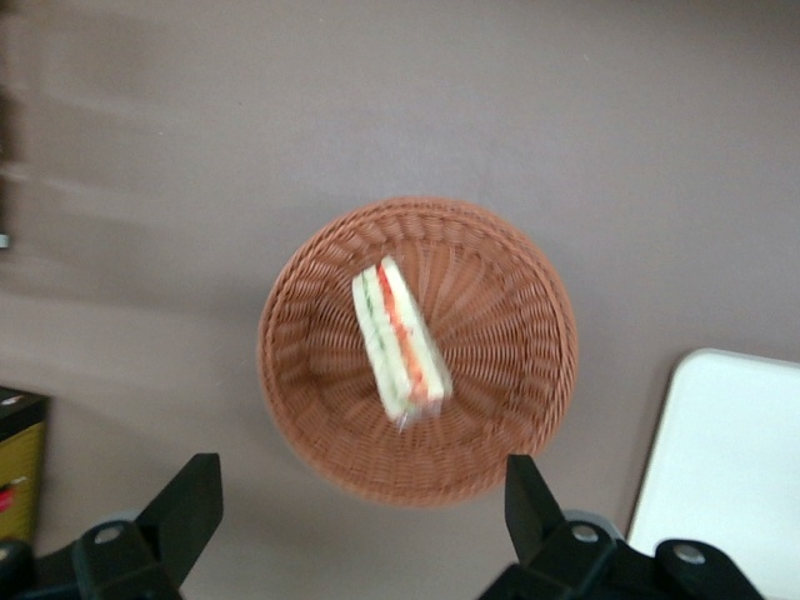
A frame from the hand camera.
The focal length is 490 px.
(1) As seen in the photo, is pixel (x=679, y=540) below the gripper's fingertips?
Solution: yes
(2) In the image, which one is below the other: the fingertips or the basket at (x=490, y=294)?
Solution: the fingertips
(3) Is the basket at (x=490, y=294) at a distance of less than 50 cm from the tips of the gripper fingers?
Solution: yes
